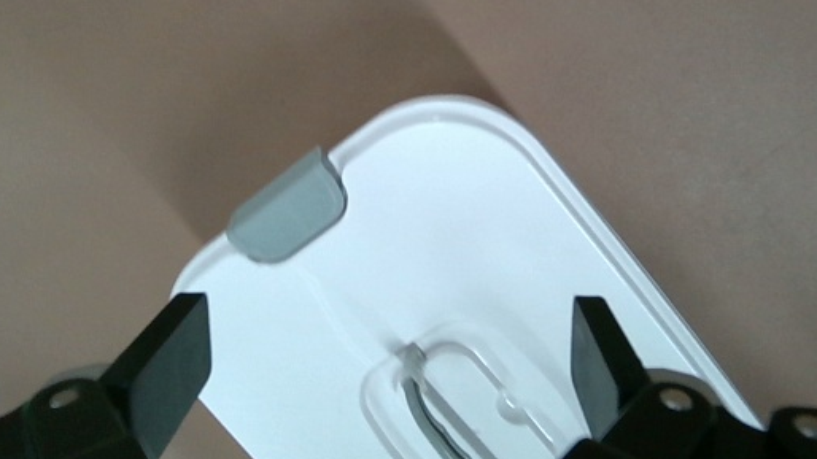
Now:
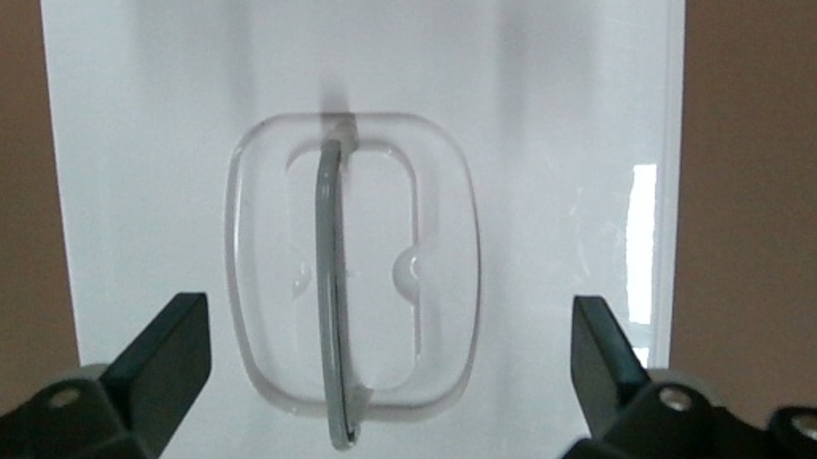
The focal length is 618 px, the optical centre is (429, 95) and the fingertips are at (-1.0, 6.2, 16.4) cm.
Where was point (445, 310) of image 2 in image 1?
[550, 413]
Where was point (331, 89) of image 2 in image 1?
[389, 340]
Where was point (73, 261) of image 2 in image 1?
out of view
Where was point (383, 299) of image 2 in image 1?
[506, 433]
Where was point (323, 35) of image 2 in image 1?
[361, 314]
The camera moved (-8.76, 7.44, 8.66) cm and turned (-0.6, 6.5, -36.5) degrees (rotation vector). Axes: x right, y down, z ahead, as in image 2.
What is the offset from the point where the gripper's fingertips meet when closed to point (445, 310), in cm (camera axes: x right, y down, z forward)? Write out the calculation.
Match in image 1: (550, 413)
Lens distortion: small
Without the rotation = (550, 413) rotated by (0.6, -6.5, 36.5) degrees = (274, 394)
Disparity in x = 274 - 445 = -171 px
Pixels from centre = 274 - 429 = -155 px
Depth = (focal length × move right - pixels from centre × move ahead) / disparity = (618 × (-8.76) - (-155) × 8.66) / (-171) = (-5413.68 - (-1342.3)) / (-171) = -4071.38 / (-171) = 23.8 cm
Right of the camera = (x - centre x) × depth / focal length = (445 - 429) × 23.8 / 618 = 0.6 cm
Down from the camera = (y - centre y) × depth / focal length = (310 - 95) × 23.8 / 618 = 8.3 cm
From the fingertips = (right, down, depth) - fingertips = (0.6, 8.3, 23.8) - (-1.0, 6.2, 16.4) = (1.6, 2.1, 7.4) cm
Is that point where the fingertips would close? no
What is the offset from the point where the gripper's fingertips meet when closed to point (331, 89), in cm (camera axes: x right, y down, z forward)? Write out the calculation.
Match in image 1: (389, 340)
Lens distortion: small
Without the rotation = (389, 340) rotated by (0.6, -6.5, 36.5) degrees = (182, 244)
Disparity in y = 244 - 89 = 155 px
Pixels from centre = 244 - 95 = 149 px
Depth = (focal length × move down - pixels from centre × move ahead) / disparity = (618 × 7.44 - 149 × 8.66) / 155 = (4597.92 - 1290.34) / 155 = 3307.58 / 155 = 21.3 cm
Right of the camera = (x - centre x) × depth / focal length = (331 - 429) × 21.3 / 618 = -3.4 cm
Down from the camera = (y - centre y) × depth / focal length = (89 - 95) × 21.3 / 618 = -0.2 cm
From the fingertips = (right, down, depth) - fingertips = (-3.4, -0.2, 21.3) - (-1.0, 6.2, 16.4) = (-2.4, -6.4, 4.9) cm
Is that point where the fingertips would close? no
